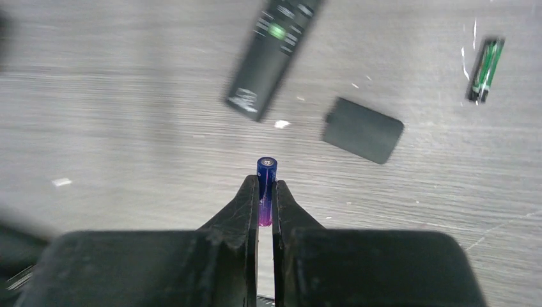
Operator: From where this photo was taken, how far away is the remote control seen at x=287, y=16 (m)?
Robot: That's 0.204 metres.
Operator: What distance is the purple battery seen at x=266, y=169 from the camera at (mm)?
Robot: About 134 millimetres.
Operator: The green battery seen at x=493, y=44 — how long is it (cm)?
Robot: I'd guess 4.4 centimetres.
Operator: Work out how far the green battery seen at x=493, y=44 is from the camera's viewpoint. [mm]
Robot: Depth: 189 millimetres.
